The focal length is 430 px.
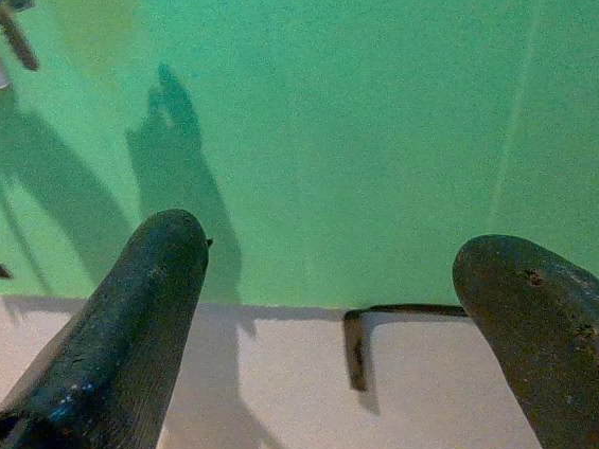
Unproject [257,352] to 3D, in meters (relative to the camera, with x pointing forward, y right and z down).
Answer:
(0.383, -0.037, 0.112)

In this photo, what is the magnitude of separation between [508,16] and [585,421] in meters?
0.191

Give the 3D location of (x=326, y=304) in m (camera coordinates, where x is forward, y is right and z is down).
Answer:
(0.331, 0.020, 0.061)

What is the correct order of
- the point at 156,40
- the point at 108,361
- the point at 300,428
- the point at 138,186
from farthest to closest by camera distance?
the point at 300,428 > the point at 138,186 > the point at 156,40 > the point at 108,361

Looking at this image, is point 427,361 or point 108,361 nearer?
point 108,361

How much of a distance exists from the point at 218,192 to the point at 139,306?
0.727 feet

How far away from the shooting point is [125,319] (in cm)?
6.4

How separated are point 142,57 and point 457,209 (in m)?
0.202

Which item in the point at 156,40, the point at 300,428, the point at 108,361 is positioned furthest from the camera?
the point at 300,428

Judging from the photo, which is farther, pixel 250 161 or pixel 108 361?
pixel 250 161

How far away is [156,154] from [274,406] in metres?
0.282

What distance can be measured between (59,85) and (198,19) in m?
0.099

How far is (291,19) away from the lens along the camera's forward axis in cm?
21.3

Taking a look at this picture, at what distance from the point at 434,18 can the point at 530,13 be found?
0.043 m

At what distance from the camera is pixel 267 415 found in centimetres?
44.5

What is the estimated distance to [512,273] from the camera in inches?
3.28

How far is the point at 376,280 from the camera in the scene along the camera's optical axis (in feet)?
1.014

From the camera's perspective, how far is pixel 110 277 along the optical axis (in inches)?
2.89

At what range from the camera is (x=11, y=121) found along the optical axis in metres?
0.276

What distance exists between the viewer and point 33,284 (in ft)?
1.217

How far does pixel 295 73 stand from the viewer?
228 mm

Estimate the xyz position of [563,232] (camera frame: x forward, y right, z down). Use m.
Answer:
(0.262, 0.160, 0.005)

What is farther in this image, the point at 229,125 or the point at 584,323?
the point at 229,125
